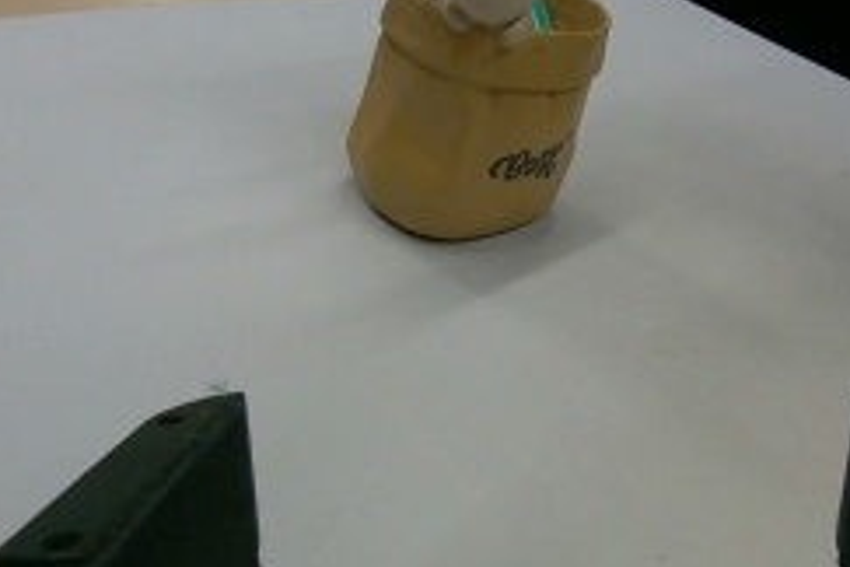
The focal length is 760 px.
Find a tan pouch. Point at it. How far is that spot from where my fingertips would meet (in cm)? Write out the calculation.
Where the fingertips would meet: pixel (554, 428), depth ~ 11.4 cm
Tan pouch: pixel (459, 141), depth ~ 25.1 cm
Forward = object depth - fingertip depth = 25.1 - 11.4 = 13.7 cm
Right of the fingertips ~ -1.9 cm
Down from the fingertips ~ -8.6 cm
Straight-line distance = sqrt(forward**2 + right**2 + down**2) = sqrt(13.7**2 + (-1.9)**2 + (-8.6)**2) = 16.3 cm
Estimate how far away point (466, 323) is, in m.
0.249
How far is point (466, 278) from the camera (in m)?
0.267
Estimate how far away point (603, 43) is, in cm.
25.8
